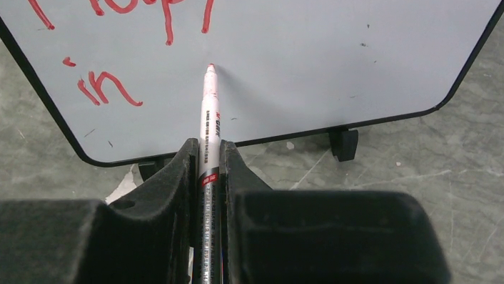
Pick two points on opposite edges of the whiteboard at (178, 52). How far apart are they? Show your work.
Physical size ~ 29.8 cm
Edges: (11, 52), (476, 52)
Size in pixels = 476 - 11 = 465 px
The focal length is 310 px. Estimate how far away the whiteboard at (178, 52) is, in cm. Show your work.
Depth = focal length * physical size / size in pixels = 310 * 29.8 / 465 = 19.9 cm
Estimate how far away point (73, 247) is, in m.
0.036
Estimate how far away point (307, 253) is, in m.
0.032
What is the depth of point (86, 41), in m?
0.172
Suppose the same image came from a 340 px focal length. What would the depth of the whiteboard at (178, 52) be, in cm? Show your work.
Depth = focal length * physical size / size in pixels = 340 * 29.8 / 465 = 21.8 cm
